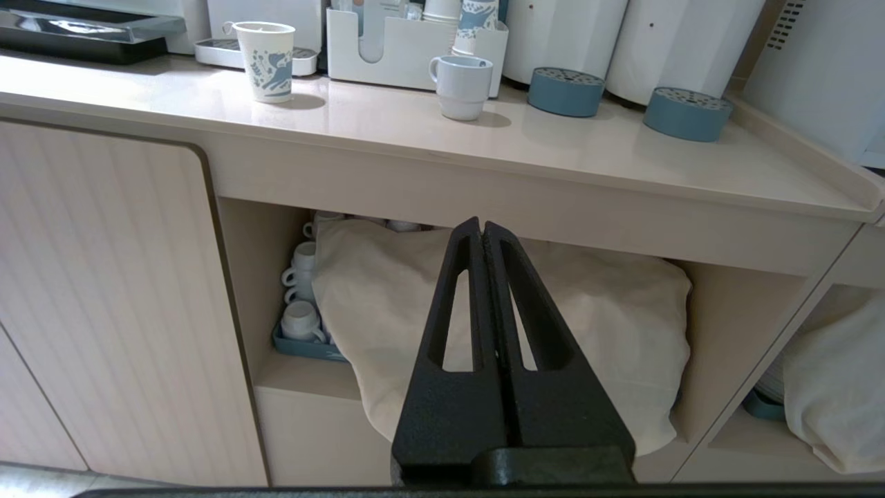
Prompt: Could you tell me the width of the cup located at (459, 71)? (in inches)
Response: 2.9

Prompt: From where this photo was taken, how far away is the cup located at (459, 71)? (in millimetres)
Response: 594

